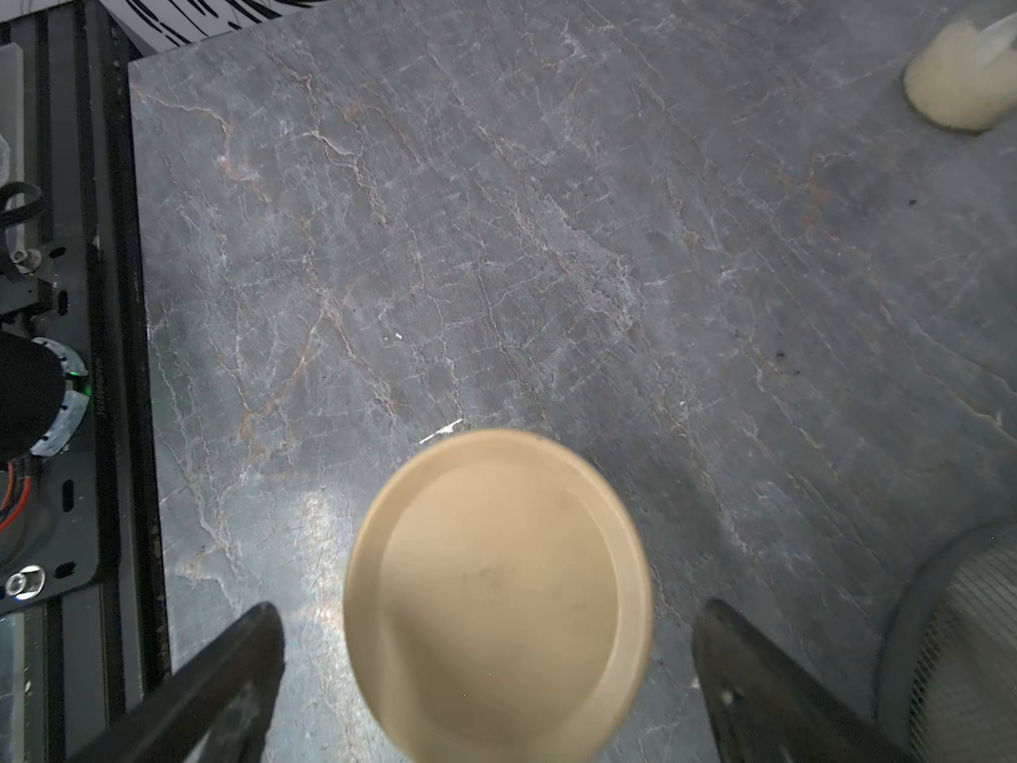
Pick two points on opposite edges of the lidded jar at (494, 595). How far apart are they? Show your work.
Actual span: about 8.0 cm
Endpoints: (343, 595), (652, 595)
Span in the image = 652 - 343 = 309 px
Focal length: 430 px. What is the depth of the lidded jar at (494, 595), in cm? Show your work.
Depth = focal length * actual span / span in the image = 430 * 8.0 / 309 = 11.1 cm
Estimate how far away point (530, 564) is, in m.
0.11
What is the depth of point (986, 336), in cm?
23.3
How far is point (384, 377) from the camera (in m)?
0.25
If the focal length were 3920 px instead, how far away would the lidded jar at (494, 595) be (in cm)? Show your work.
Depth = focal length * actual span / span in the image = 3920 * 8.0 / 309 = 101.5 cm
